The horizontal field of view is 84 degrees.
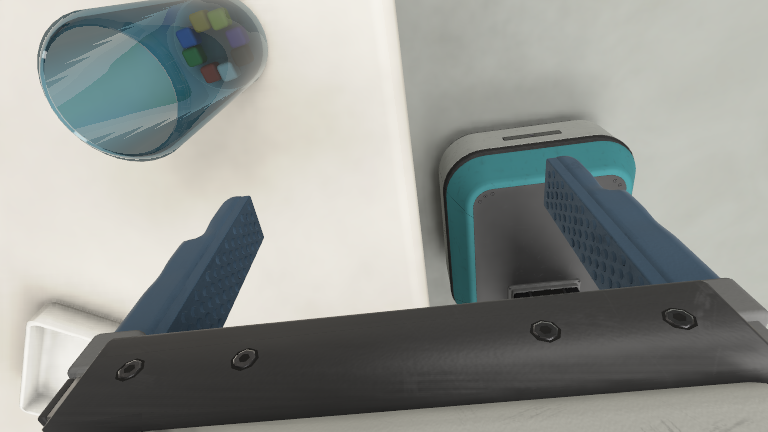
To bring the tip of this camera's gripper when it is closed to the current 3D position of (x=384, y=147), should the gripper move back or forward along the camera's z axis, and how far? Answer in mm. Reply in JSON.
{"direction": "forward", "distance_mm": 125}

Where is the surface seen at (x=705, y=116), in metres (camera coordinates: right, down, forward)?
(0.864, -0.267, 1.139)

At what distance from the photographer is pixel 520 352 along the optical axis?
2.59 inches

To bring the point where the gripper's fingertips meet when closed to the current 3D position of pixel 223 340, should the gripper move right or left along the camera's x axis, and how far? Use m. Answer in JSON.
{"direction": "left", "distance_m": 0.034}

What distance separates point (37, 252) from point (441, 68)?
0.95 m

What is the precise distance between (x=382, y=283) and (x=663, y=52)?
3.601 feet

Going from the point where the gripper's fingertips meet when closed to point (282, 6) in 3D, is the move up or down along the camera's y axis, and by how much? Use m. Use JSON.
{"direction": "up", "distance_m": 0.115}

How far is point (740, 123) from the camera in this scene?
1148 mm

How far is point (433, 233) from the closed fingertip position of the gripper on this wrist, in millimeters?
1181

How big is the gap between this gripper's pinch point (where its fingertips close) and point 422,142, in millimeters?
1042

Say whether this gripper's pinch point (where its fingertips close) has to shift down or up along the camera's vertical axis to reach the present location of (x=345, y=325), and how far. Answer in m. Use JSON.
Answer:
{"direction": "down", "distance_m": 0.026}

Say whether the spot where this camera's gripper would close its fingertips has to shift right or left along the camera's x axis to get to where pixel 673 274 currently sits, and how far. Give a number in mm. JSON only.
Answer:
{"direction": "right", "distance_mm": 58}

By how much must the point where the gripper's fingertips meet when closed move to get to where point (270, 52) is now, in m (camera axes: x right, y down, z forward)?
(-0.074, -0.093, 0.095)

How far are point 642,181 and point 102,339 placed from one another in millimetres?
1411

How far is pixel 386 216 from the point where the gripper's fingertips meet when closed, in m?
0.15

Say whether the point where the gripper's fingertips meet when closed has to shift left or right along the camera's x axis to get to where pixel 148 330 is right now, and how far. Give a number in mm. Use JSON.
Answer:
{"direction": "left", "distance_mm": 61}

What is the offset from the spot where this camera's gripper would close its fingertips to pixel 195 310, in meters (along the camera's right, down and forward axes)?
(-0.056, 0.032, -0.050)

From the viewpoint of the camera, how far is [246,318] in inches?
14.56

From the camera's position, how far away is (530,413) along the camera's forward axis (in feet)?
0.18

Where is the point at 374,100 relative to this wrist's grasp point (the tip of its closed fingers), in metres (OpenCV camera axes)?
(-0.011, -0.068, 0.109)
